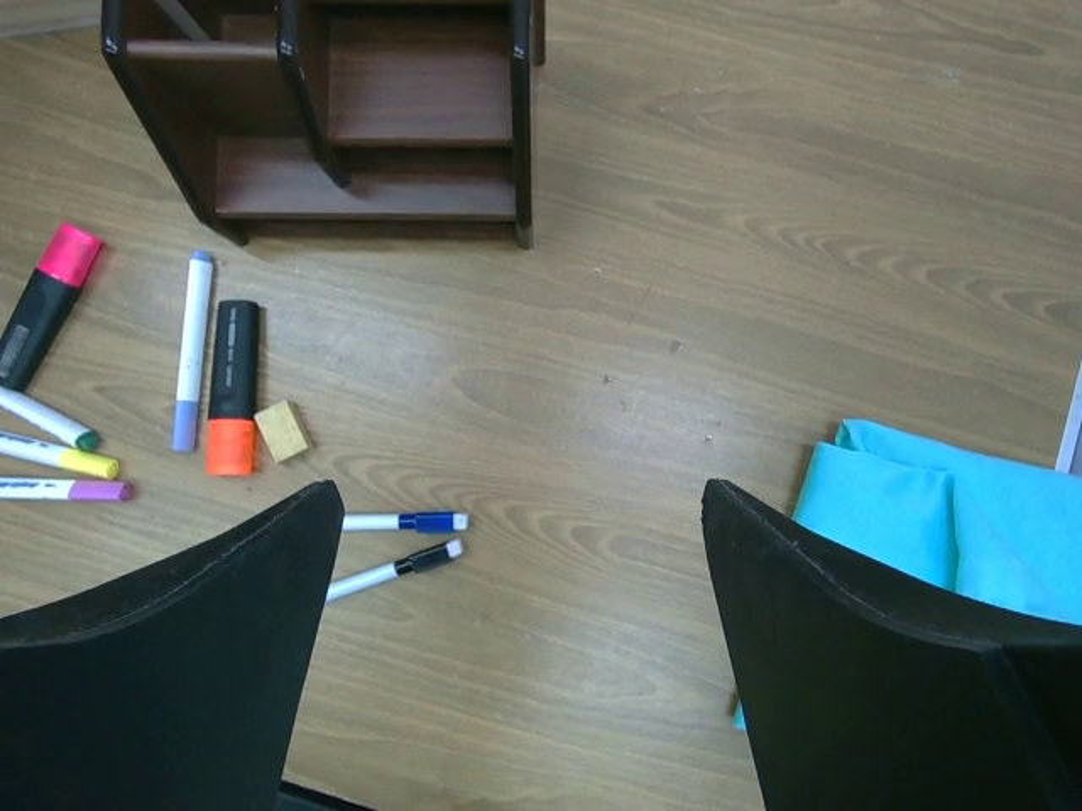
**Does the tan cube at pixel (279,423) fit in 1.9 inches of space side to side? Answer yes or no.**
Yes

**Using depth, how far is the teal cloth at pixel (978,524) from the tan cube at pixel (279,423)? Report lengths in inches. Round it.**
16

